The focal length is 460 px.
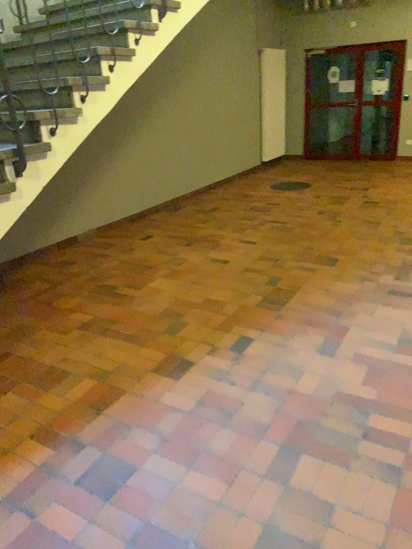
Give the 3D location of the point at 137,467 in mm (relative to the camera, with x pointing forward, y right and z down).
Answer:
(2025, -300, 883)

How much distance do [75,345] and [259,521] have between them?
1.75m

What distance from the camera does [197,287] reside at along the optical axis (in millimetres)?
3826

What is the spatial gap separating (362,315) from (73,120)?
2.30 m

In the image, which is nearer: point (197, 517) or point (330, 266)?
point (197, 517)

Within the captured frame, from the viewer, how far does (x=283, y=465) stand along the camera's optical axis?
1992 mm

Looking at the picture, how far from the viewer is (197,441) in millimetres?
2154

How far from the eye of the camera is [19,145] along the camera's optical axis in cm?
259

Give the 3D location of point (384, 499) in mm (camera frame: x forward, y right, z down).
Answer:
(1799, 706, 912)

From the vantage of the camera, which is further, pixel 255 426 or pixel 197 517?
pixel 255 426

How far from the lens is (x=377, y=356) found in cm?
274

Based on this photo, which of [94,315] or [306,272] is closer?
[94,315]

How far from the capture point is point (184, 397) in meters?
2.48

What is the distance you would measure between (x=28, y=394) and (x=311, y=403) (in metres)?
1.56

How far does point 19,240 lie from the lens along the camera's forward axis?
180 inches

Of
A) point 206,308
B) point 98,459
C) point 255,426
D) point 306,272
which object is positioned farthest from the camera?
point 306,272

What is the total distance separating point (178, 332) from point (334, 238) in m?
2.32

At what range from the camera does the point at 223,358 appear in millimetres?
2818

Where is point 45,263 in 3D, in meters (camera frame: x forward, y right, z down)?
(4.59, -1.61, -0.05)

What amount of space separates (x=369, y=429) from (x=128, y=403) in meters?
1.22

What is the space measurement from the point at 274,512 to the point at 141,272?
2.75 m

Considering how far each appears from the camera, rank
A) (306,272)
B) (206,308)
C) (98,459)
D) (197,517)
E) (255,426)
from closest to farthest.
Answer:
(197,517), (98,459), (255,426), (206,308), (306,272)

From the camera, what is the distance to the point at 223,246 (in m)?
4.72
